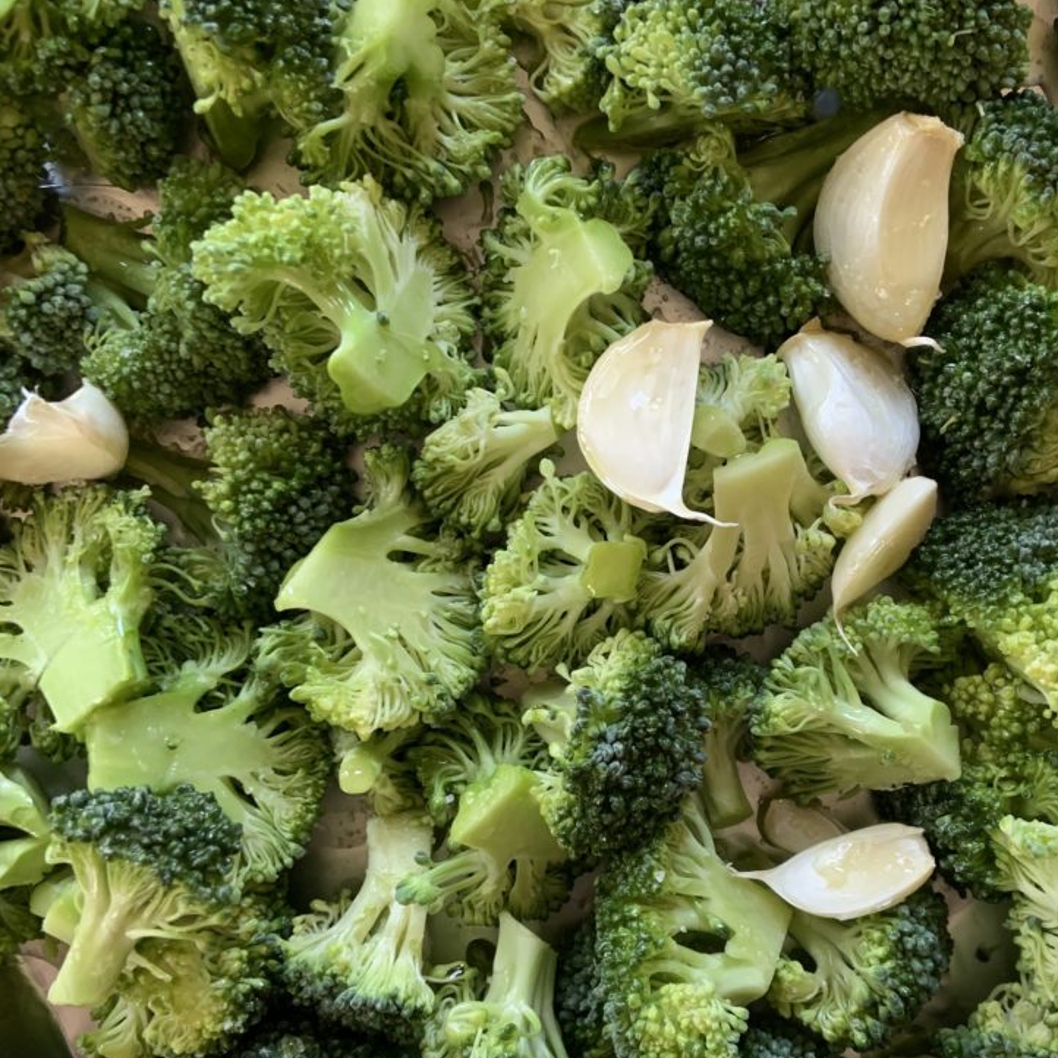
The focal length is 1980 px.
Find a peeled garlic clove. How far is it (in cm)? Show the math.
Location: (890, 222)
Opposite edges: (875, 336), (901, 113)
Size in the image = √((901 - 875)² + (336 - 113)²) = 225 px
True size ≈ 3.4 cm
Distance = focal length · true size / size in the image = 1980 · 3.4 / 225 = 29.9 cm
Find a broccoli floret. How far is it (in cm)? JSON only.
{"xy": [422, 49], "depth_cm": 29.1}
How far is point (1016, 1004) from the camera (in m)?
0.30
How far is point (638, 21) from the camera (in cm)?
29.4
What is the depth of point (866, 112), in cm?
30.3
